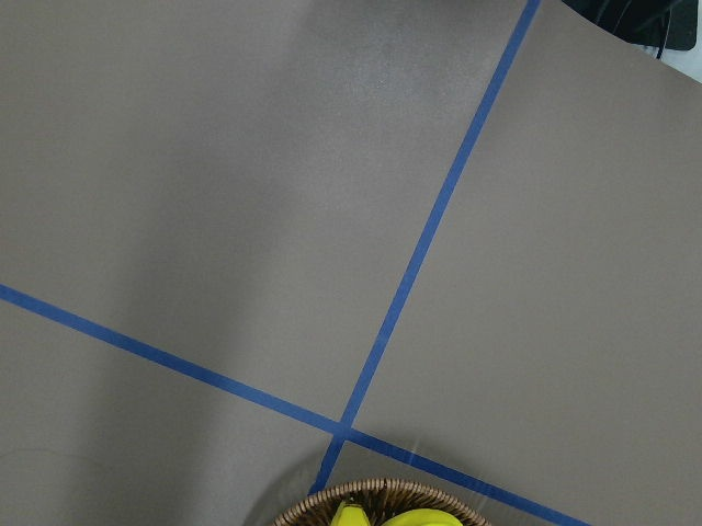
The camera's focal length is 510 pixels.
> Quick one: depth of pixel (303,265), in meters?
0.398
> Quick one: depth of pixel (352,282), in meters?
0.402
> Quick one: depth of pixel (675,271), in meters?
0.439
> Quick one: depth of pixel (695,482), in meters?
0.436
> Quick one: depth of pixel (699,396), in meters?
0.439
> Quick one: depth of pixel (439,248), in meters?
0.412
